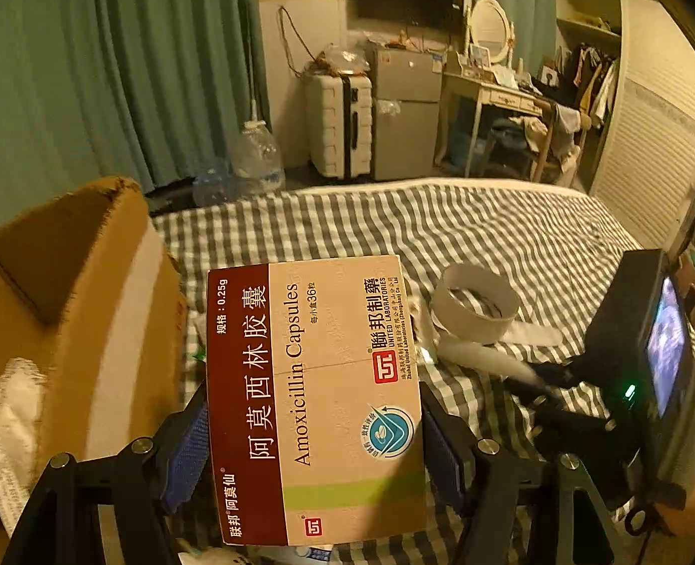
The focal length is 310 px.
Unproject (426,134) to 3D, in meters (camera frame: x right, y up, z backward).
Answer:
(0.463, 0.843, -1.581)

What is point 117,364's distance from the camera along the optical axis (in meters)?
0.122

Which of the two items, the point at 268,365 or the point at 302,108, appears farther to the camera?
the point at 302,108

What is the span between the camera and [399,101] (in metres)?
1.409

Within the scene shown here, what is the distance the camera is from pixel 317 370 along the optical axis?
3.74 inches

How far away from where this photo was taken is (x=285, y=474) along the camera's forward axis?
0.082m

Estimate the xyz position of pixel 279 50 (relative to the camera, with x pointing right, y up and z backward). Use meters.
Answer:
(-0.337, 1.339, -1.367)

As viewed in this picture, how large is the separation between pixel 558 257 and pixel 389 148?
4.635 feet

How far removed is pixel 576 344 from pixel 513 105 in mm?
1817

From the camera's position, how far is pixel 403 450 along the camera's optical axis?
0.088 metres

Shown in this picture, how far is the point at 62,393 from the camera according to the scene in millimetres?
75

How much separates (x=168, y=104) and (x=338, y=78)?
3.317 feet

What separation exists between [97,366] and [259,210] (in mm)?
266

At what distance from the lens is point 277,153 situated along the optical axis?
137.1cm

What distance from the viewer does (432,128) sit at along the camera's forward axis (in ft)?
5.159

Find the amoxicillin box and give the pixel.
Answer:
(314,398)

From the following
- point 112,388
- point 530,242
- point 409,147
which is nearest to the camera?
point 112,388

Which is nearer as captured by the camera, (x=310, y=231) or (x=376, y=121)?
(x=310, y=231)
